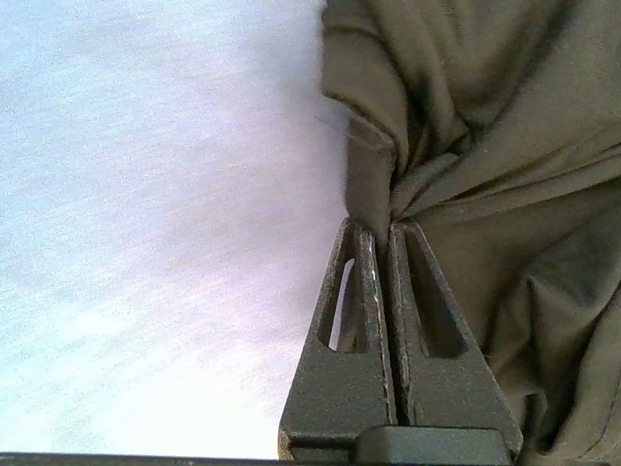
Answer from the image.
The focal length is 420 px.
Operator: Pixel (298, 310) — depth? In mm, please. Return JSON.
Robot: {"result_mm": 148}
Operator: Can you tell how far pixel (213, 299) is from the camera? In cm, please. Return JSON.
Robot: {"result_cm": 14.7}
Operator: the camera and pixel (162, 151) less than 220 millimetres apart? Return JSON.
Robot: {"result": true}
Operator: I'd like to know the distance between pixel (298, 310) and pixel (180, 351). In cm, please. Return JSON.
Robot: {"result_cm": 4.3}
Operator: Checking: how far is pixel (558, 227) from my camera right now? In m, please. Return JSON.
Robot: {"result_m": 0.155}
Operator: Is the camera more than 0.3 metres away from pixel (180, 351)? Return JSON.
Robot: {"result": false}
